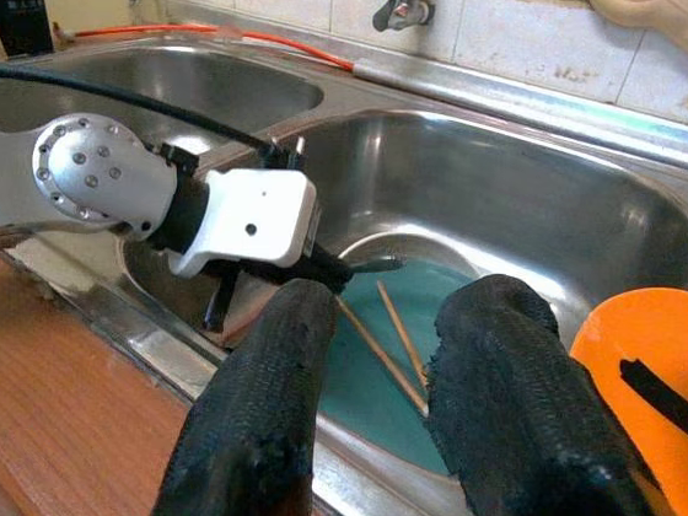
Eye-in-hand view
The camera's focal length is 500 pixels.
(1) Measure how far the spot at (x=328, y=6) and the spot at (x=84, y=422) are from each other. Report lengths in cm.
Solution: About 59.9cm.
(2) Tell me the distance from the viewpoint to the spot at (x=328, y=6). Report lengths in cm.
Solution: That's 64.6cm.
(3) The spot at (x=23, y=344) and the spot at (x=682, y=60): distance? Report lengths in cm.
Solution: Just about 55.0cm.
